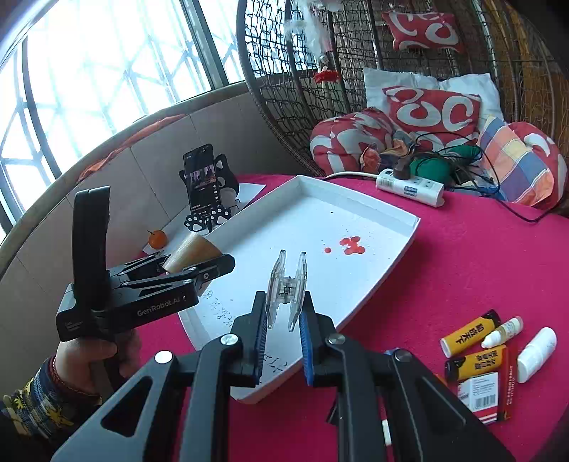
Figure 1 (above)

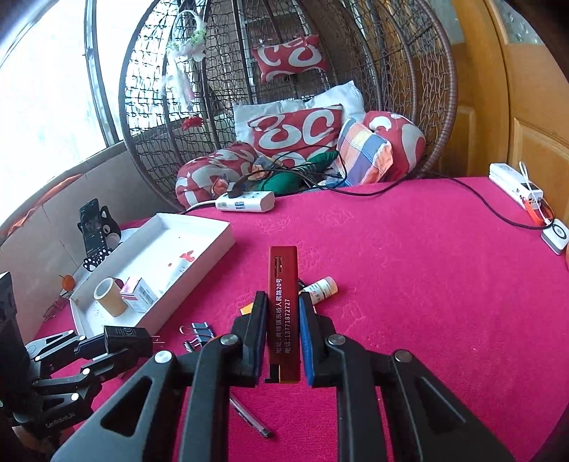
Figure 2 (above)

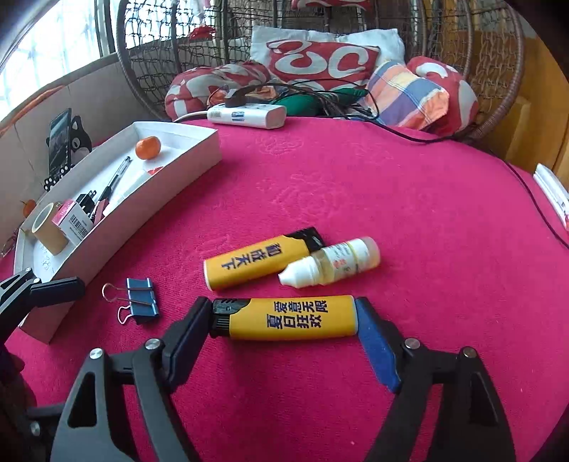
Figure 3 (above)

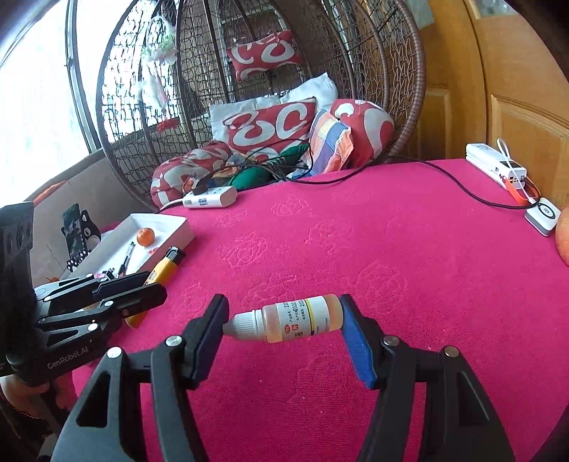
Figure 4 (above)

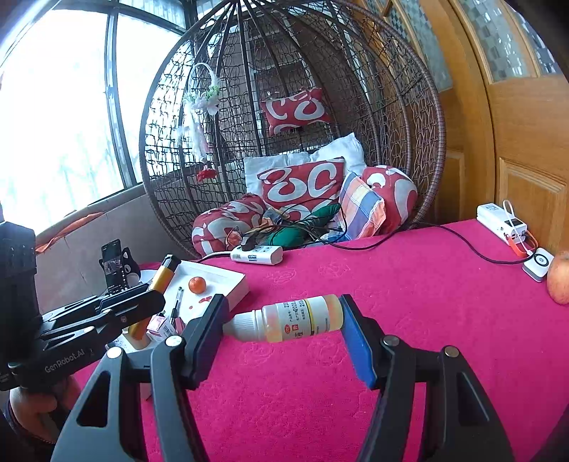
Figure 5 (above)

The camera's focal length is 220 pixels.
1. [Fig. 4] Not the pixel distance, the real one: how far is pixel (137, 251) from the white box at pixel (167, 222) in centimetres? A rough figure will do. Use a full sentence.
The distance of pixel (137, 251) from the white box at pixel (167, 222) is about 10 centimetres.
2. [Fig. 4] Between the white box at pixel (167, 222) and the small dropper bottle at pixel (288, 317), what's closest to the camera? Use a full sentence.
Weighing the white box at pixel (167, 222) against the small dropper bottle at pixel (288, 317) for camera distance, the nearer is the small dropper bottle.
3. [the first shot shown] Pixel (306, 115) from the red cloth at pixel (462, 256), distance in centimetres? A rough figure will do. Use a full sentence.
In the real scene, pixel (306, 115) and the red cloth at pixel (462, 256) are separated by 59 centimetres, point to point.
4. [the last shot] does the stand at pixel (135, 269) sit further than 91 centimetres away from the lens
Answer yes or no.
No.
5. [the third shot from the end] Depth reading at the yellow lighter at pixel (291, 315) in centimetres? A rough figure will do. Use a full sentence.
The distance between the lens and the yellow lighter at pixel (291, 315) is 11 centimetres.
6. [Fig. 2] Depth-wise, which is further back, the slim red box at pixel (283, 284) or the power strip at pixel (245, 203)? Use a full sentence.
Out of the slim red box at pixel (283, 284) and the power strip at pixel (245, 203), the one further from the camera is the power strip.
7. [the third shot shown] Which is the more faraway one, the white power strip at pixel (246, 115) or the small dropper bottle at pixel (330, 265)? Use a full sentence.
Between the white power strip at pixel (246, 115) and the small dropper bottle at pixel (330, 265), the more distant from the lens is the white power strip.
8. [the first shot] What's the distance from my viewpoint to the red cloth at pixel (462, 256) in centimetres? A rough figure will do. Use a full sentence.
Seen from the camera, the red cloth at pixel (462, 256) lies at a depth of 22 centimetres.
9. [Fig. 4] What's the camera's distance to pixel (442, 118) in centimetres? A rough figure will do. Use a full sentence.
Seen from the camera, pixel (442, 118) lies at a depth of 42 centimetres.
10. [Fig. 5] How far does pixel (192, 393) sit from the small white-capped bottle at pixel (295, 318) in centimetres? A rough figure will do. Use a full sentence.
The estimated distance from pixel (192, 393) to the small white-capped bottle at pixel (295, 318) is 26 centimetres.
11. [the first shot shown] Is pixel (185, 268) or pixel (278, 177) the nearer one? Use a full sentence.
Looking at pixel (185, 268) and pixel (278, 177), what sits nearer the lens is pixel (185, 268).
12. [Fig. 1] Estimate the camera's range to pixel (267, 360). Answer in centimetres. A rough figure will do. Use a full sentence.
In camera coordinates, pixel (267, 360) has a depth of 22 centimetres.
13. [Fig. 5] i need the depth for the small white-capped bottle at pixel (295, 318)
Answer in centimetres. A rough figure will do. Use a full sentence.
The distance between the camera and the small white-capped bottle at pixel (295, 318) comes out to 10 centimetres.
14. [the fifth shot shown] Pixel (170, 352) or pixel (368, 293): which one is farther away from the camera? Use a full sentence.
Comparing pixel (368, 293) and pixel (170, 352), the more distant object is pixel (368, 293).
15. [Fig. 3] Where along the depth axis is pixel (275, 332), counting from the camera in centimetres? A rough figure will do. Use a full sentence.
The depth at pixel (275, 332) is 10 centimetres.
